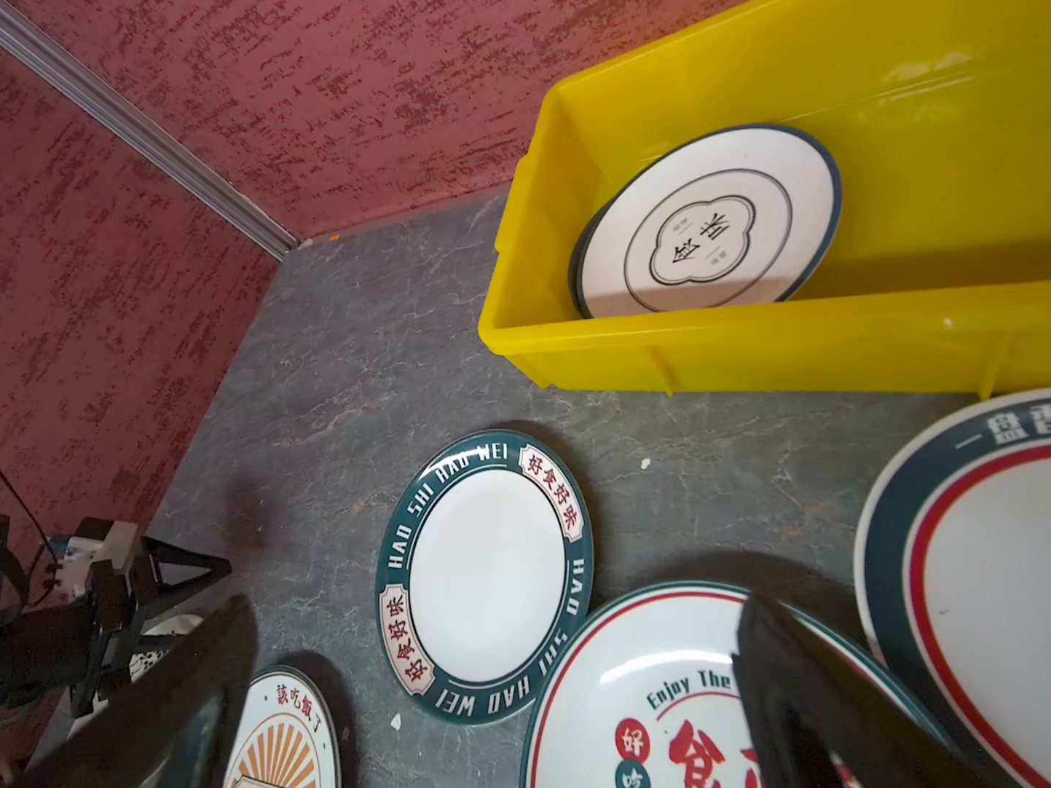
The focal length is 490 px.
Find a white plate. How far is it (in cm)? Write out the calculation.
Position in the image: (717, 229)
Endpoints: (586, 229), (840, 206)
Apparent span = √((840 - 586)² + (229 - 206)²) = 255 px
True span ≈ 18.0 cm
Depth = focal length × true span / apparent span = 490 × 18.0 / 255 = 34.6 cm
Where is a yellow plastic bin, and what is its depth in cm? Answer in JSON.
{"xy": [979, 60], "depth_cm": 31.5}
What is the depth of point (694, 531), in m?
0.29
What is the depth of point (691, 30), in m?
0.35
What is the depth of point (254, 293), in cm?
85.1
